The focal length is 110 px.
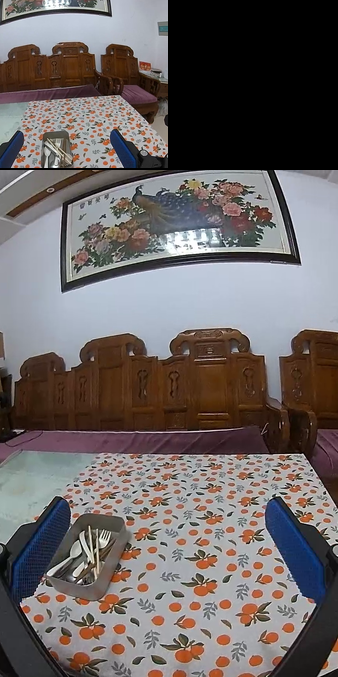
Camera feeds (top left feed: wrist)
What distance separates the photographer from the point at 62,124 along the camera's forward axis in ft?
1.966

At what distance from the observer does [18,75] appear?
1393 mm

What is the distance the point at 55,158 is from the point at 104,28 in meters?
1.770

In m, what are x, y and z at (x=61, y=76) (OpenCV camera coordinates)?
(-0.316, -0.107, 1.522)

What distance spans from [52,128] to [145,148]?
1.745 ft

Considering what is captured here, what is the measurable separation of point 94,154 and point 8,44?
180.3 cm

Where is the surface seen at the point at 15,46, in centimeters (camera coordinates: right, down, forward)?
(-102.1, -63.6, 134.8)

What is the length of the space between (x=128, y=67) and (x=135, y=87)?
37.4 centimetres

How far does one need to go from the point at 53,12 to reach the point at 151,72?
192.9 cm

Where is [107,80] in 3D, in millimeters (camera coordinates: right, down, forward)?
(252, -45, 1112)

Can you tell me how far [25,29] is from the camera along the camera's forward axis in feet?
4.313

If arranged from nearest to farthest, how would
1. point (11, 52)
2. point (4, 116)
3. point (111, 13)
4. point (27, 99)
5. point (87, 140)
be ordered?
point (87, 140) → point (4, 116) → point (27, 99) → point (11, 52) → point (111, 13)

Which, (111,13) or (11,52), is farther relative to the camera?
(111,13)

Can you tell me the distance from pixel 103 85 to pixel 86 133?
821 millimetres

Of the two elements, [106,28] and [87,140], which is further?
[106,28]

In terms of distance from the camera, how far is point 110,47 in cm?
162.3

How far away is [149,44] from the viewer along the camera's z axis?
1.750 meters

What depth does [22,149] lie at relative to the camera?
1.240 feet

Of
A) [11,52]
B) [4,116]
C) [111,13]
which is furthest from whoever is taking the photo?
[111,13]

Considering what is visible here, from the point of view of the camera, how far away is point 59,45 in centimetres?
147.7

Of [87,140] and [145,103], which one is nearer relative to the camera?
[87,140]

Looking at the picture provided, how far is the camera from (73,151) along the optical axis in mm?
412

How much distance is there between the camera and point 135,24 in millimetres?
1615
